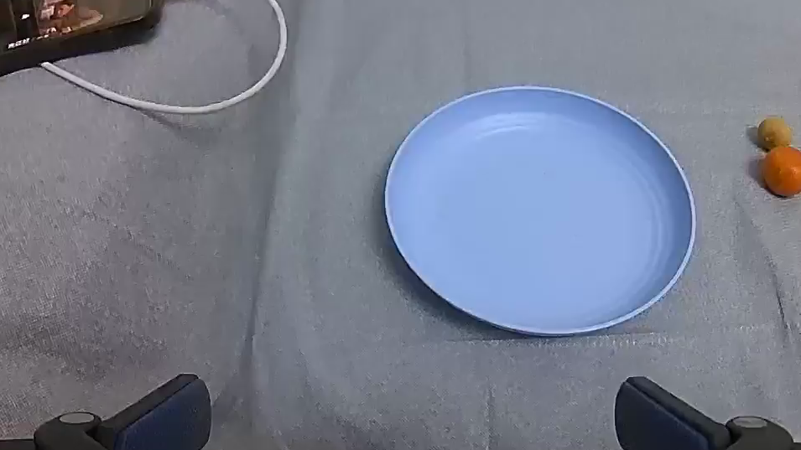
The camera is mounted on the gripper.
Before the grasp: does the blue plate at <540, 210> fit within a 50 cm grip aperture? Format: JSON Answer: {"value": true}
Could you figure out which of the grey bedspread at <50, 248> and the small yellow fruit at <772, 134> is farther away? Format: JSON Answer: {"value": "small yellow fruit"}
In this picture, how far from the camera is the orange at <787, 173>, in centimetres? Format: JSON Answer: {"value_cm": 39.4}
